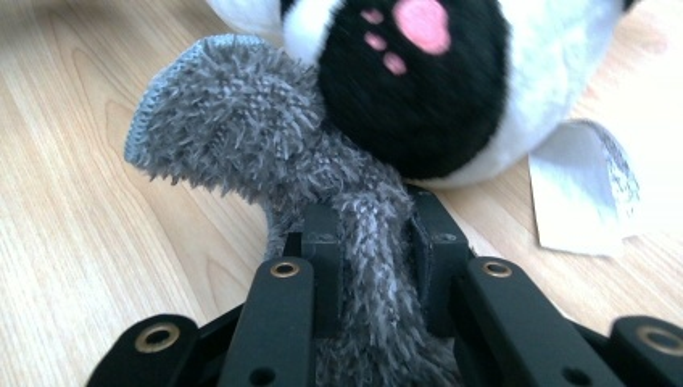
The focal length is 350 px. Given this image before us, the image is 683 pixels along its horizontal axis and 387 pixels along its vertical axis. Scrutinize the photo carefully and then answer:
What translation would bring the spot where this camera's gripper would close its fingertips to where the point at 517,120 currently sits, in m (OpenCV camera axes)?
(0.052, -0.032, 0.008)

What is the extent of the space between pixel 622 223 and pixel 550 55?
4.09 inches

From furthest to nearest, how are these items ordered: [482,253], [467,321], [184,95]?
[482,253] > [184,95] > [467,321]

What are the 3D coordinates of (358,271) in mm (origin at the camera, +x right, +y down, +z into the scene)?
(4, 18, 81)

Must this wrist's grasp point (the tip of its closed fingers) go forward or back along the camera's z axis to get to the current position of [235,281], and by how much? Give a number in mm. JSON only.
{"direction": "forward", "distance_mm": 53}

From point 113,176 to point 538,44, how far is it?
0.685ft

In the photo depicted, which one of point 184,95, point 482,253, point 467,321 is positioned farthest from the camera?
point 482,253

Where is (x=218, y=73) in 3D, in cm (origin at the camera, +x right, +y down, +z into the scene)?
(-3.2, -3.2, 9.2)

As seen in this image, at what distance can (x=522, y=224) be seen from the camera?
0.169m

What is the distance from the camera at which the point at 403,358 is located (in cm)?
7.6

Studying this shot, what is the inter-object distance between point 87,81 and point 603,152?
0.307 m

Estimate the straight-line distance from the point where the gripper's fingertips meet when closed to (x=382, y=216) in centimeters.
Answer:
2.6

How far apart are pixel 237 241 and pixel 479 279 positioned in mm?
131

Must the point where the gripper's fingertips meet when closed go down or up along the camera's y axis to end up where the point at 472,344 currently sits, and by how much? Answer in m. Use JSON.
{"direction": "down", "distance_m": 0.022}

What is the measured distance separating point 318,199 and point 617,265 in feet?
0.494

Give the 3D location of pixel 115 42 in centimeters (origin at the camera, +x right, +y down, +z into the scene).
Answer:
(-15.3, -10.2, 23.6)

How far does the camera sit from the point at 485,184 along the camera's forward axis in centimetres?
17.8

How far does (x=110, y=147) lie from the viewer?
7.90 inches

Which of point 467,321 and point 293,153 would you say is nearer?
point 467,321

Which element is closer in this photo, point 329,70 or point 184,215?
point 329,70

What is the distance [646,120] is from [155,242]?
0.881ft

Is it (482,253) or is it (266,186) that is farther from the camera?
(482,253)

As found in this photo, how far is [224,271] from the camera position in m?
0.167

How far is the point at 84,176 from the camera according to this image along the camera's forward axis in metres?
0.193

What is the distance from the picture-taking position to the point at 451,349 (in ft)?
0.258

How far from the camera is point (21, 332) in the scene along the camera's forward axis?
6.32 inches

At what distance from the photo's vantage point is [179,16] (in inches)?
9.59
